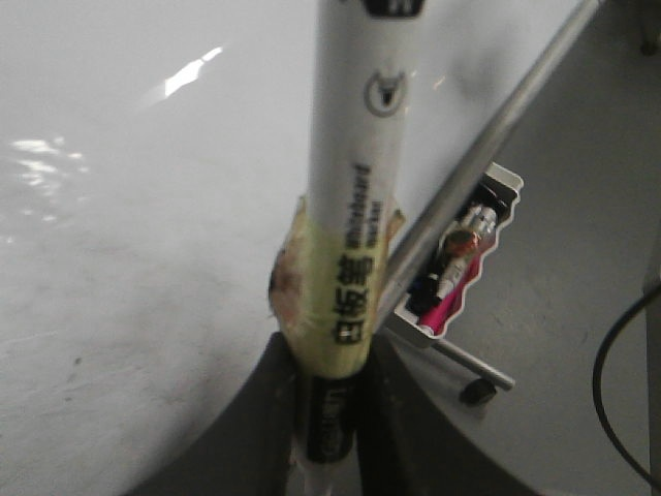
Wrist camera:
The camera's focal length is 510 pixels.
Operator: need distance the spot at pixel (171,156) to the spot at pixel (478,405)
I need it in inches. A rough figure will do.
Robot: 43 in.
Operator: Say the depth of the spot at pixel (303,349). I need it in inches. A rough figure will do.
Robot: 4 in.
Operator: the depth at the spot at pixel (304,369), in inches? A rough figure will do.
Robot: 4 in.
